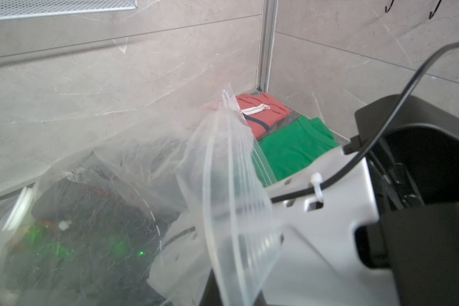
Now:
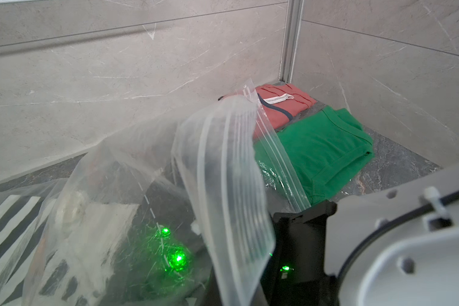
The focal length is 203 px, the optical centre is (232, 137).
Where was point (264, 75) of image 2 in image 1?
[241, 85]
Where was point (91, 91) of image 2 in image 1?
[57, 109]
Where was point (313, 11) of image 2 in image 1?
[286, 24]
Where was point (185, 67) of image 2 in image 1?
[160, 80]
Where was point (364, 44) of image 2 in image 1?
[333, 57]
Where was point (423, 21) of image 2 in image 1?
[383, 38]
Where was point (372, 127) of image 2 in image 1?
[343, 133]
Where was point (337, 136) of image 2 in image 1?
[311, 145]
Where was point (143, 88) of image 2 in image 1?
[116, 104]
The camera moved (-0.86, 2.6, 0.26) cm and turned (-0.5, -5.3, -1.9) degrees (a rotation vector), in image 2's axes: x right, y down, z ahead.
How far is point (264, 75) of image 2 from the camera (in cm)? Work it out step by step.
In image 1: (241, 85)
Lens distortion: small
Corrected for the turn = (241, 85) rotated by (0.5, 5.3, 1.9) degrees = (262, 83)
Shift in y = 83 − 75 = 8 px, too small to triangulate
Depth by eye ≈ 74.5 cm
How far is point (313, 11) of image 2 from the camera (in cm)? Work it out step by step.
In image 1: (286, 24)
Lens distortion: small, but non-square pixels can throw off triangulation
Depth by eye ≈ 62.1 cm
